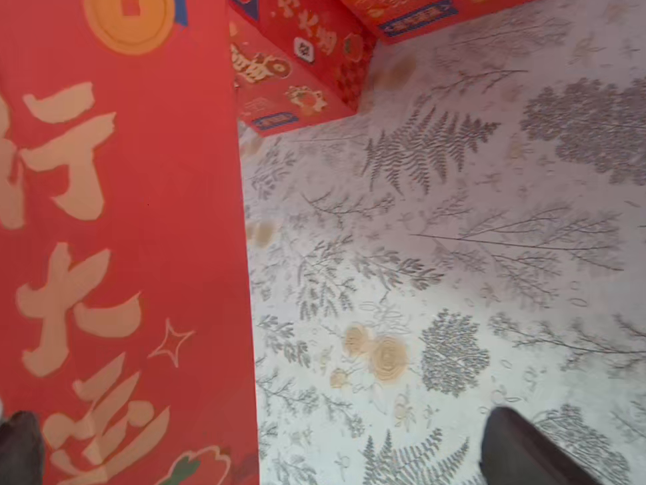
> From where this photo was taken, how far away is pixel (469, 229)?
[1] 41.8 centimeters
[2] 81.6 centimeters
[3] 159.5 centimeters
1
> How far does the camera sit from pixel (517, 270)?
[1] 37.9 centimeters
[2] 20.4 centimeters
1
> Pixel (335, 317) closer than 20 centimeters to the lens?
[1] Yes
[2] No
2
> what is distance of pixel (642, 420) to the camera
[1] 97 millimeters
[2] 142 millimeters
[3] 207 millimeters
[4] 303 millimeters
4
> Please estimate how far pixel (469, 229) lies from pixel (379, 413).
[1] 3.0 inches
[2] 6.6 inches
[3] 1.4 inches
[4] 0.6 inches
2
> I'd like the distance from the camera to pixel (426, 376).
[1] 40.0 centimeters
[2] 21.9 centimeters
1
